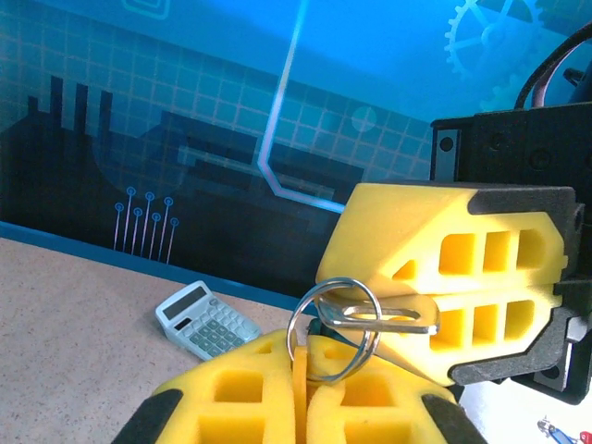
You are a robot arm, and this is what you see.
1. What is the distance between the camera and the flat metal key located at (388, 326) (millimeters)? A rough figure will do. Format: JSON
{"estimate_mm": 69}
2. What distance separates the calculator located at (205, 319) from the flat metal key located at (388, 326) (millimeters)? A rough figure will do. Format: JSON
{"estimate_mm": 545}
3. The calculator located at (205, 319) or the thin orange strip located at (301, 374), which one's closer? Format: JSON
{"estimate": "thin orange strip"}
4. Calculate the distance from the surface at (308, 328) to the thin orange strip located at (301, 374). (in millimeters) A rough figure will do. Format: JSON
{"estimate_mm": 601}
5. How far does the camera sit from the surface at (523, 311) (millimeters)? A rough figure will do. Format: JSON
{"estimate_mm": 96}
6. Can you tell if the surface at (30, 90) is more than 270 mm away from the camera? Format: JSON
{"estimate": true}
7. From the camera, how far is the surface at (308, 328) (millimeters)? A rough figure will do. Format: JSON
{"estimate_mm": 646}
